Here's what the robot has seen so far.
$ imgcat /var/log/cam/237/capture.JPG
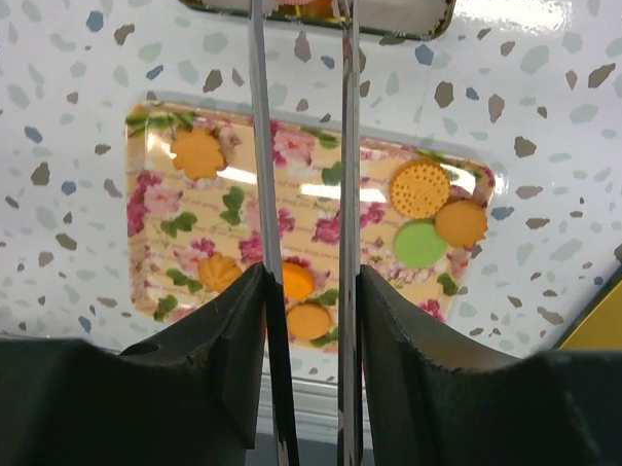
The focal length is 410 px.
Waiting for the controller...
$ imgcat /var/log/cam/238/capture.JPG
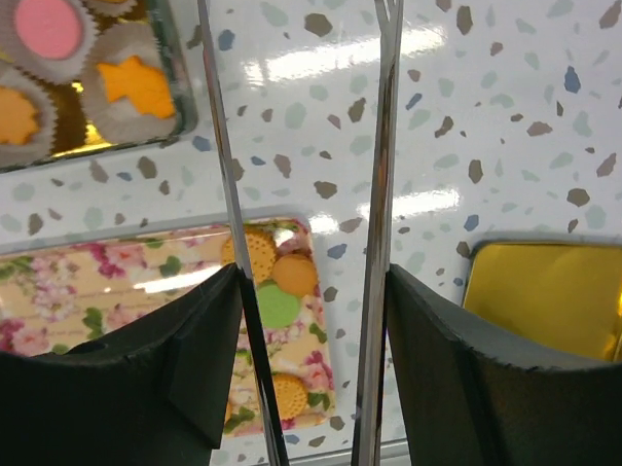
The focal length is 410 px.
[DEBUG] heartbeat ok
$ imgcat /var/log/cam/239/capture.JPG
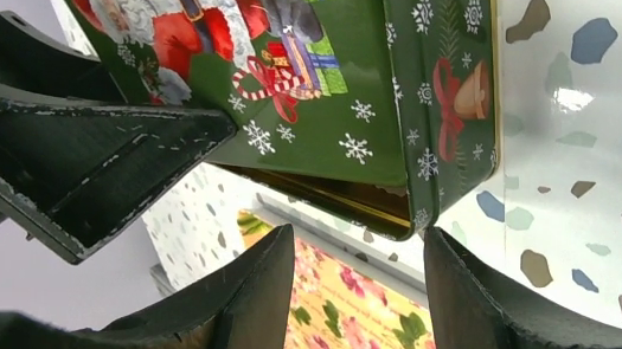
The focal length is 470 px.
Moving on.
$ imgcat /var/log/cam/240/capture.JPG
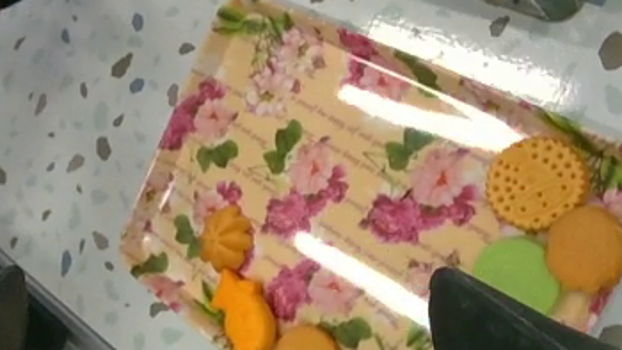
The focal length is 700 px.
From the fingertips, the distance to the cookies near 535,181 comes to 24.9 cm.
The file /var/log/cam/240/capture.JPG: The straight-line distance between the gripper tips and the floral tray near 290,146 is 30.3 cm.
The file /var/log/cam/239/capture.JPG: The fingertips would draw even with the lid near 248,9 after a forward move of 6.3 cm.
